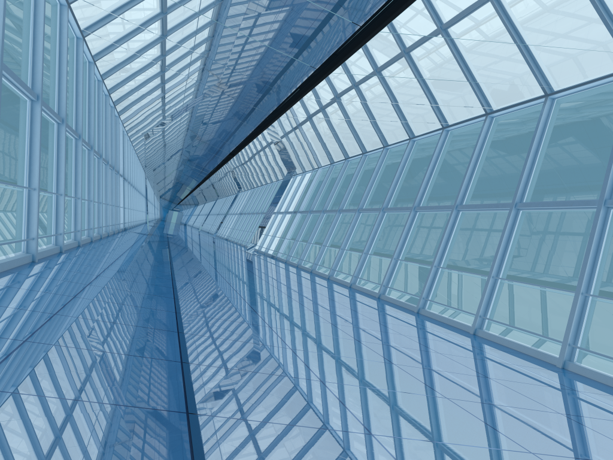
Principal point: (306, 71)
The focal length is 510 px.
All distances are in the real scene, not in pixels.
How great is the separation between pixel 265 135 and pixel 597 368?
41.3 metres

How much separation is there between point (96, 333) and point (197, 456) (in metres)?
2.03

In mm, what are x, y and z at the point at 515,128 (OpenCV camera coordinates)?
(18266, 4930, 44250)

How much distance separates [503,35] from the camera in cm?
654

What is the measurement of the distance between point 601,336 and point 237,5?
4751 cm

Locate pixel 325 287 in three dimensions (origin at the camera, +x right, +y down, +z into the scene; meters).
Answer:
(0.46, 5.15, 12.09)

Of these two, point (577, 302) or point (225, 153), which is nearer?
point (577, 302)

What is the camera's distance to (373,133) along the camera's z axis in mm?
14518

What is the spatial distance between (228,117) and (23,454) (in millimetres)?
11872

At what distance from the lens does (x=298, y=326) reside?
5845 millimetres

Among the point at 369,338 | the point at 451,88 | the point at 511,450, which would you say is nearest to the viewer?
the point at 511,450

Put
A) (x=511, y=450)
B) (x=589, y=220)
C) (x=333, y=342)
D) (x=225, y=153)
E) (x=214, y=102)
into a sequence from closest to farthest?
1. (x=511, y=450)
2. (x=333, y=342)
3. (x=214, y=102)
4. (x=225, y=153)
5. (x=589, y=220)

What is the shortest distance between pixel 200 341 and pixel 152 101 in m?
12.2

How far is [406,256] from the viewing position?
108 ft

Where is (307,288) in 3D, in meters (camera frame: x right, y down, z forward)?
(0.02, 4.69, 10.98)

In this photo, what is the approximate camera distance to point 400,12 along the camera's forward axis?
5846 millimetres

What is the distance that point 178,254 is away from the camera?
13690mm

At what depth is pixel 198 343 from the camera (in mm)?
4085

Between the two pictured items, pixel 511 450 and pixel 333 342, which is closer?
pixel 511 450

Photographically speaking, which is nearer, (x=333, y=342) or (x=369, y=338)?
(x=333, y=342)

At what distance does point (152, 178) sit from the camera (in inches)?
1621

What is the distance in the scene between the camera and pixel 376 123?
12.9 meters

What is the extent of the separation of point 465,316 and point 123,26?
34340mm
